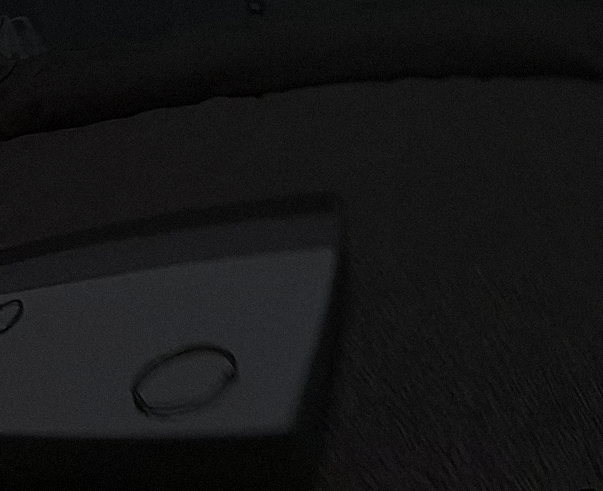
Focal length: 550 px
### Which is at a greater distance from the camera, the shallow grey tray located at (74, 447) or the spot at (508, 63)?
spot at (508, 63)

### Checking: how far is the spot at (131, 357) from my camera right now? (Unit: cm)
26.4

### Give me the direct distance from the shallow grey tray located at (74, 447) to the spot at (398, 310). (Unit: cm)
16.2

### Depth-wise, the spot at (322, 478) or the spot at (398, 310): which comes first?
spot at (322, 478)

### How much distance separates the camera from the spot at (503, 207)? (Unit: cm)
36.1

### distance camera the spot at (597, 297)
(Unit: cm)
24.1

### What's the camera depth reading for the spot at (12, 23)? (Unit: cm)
188.4

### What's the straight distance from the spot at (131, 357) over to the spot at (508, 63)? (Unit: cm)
73.4

